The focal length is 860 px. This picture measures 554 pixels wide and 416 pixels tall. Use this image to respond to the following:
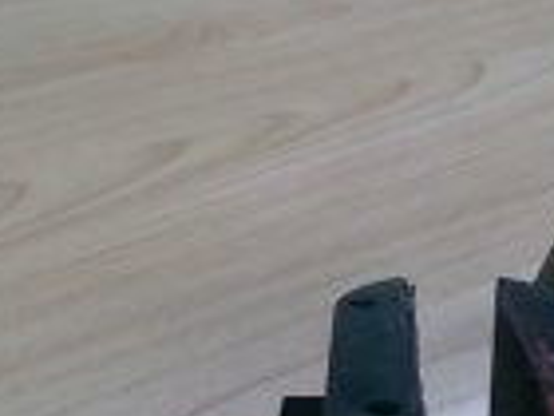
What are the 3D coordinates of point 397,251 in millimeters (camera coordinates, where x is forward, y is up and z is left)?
(237, -12, -34)

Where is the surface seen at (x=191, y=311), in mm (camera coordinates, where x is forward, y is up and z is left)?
(218, -26, 21)

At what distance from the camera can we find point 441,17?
345 millimetres

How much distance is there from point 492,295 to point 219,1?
177 mm

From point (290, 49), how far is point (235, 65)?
2.4 centimetres

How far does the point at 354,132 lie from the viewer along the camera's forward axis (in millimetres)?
281

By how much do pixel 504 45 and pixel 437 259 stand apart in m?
0.130

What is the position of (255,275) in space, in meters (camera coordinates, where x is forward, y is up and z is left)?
(0.228, -0.018, 0.005)

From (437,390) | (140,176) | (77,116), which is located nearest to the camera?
(437,390)

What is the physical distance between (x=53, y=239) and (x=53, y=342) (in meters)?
0.038

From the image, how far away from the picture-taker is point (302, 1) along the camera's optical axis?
0.348 metres

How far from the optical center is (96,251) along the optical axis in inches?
9.21

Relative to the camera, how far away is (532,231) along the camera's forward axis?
0.806 feet

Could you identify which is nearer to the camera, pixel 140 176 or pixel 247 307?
pixel 247 307

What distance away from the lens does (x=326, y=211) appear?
25.0 centimetres

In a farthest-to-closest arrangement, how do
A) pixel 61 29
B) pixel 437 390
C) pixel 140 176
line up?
1. pixel 61 29
2. pixel 140 176
3. pixel 437 390

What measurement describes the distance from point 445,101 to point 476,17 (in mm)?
66

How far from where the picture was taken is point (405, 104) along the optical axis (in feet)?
0.968

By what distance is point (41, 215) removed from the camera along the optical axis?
244 millimetres

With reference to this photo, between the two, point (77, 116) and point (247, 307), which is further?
point (77, 116)

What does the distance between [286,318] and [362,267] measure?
28mm

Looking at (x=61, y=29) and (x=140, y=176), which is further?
(x=61, y=29)

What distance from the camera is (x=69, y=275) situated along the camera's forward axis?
0.227 meters
